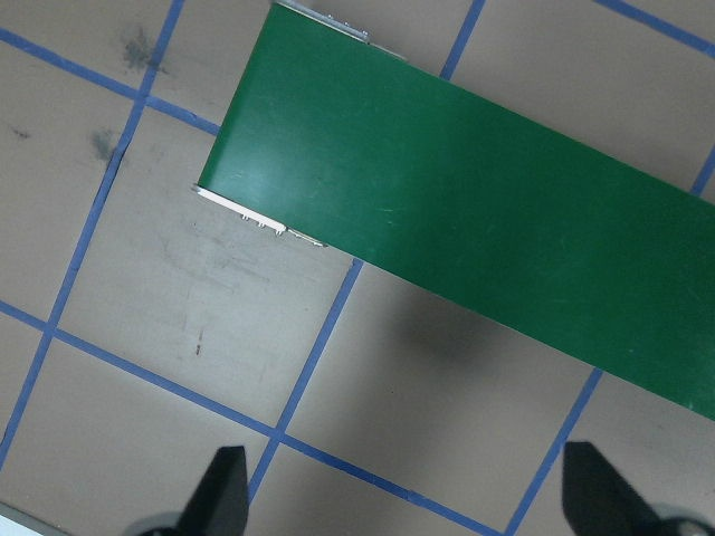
Q: In this picture, how far from the camera is the point at (286, 310), in metres? Leave out the unit.
A: 0.481
Q: What's the depth to the point at (111, 296), in metres? Leave out the unit.
A: 0.488
Q: Please determine whether the point at (198, 499) is closer to the camera than the point at (550, 401). Write 1 for yes and 0 for no.
A: 1
Q: What's the camera's distance to the point at (104, 400), in metres? Leave out the unit.
A: 0.498
Q: the depth at the point at (57, 193), in metres? Leave out the unit.
A: 0.480
Q: What depth does the camera see the point at (26, 439) at, in metres? Leave out the unit.
A: 0.506
Q: Can you measure the point at (198, 499) to the point at (111, 296), in metres? Leave out the unit.
A: 0.424
Q: Based on this photo, what's the distance between the point at (57, 193) and the point at (104, 400), in metres? Leave out the unit.
A: 0.201
